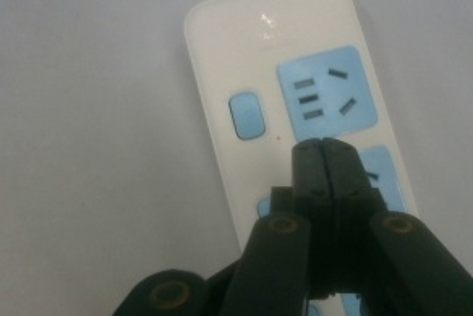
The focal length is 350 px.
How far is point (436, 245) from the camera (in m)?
0.065
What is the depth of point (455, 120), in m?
0.173
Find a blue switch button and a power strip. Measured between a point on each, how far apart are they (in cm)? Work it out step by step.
Blue switch button: pixel (245, 107), depth ≈ 13.7 cm
Power strip: pixel (284, 67), depth ≈ 14.0 cm
Offset across the image ≈ 2.2 cm
Depth offset = 14.0 - 13.7 = 0.3 cm
Distance = sqrt(offset across the image^2 + depth offset^2) = sqrt(2.2^2 + 0.3^2) = 2.2 cm
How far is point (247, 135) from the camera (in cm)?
13.6
